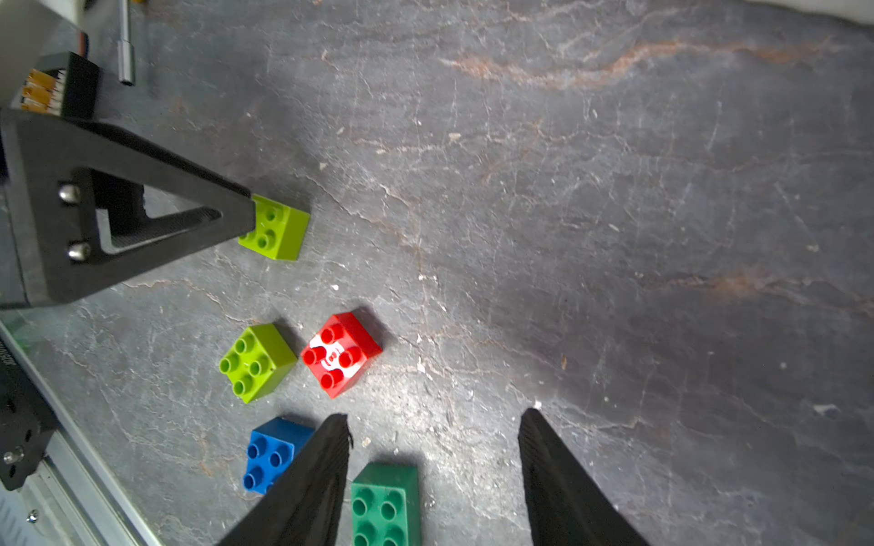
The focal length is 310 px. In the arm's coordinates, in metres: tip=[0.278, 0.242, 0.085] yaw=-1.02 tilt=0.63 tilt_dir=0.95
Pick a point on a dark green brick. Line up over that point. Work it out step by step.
Dark green brick: at (385, 501)
Spot straight below the gripper: (469, 381)
Error right in the image ≈ -0.040 m
Error up in the image ≈ -0.054 m
Image right, in the arm's axes = (cos(yaw), sin(yaw)) = (cos(-1.02), sin(-1.02)) = (0.523, -0.852)
Image up, in the arm's axes = (-sin(yaw), cos(yaw)) = (0.852, 0.523)
Move = error right * image right + error up * image up = -0.040 * (0.523, -0.852) + (-0.054) * (0.852, 0.523) = (-0.067, 0.006) m
Target = tip + move = (0.278, 0.242) + (-0.067, 0.006) = (0.211, 0.248) m
Distance to move = sqrt((-0.067)^2 + 0.006^2) = 0.067 m
Lined up before the move (within 0.02 m)? 0.067 >= 0.02, so no
